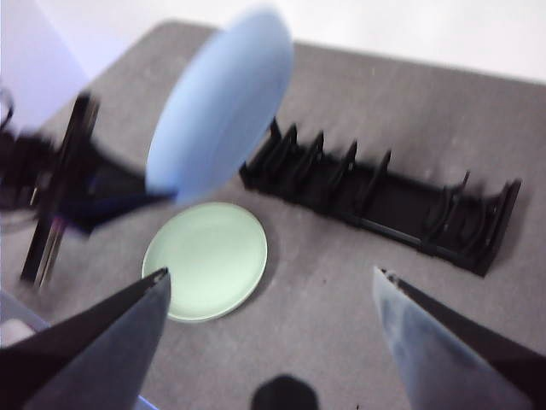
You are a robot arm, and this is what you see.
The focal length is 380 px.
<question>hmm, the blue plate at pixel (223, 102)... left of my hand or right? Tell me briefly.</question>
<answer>Should be left.</answer>
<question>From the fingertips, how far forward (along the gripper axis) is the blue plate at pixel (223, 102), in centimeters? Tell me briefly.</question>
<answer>Roughly 23.8 centimeters.</answer>
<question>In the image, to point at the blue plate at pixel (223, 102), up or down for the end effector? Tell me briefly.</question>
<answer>In the picture, up.</answer>
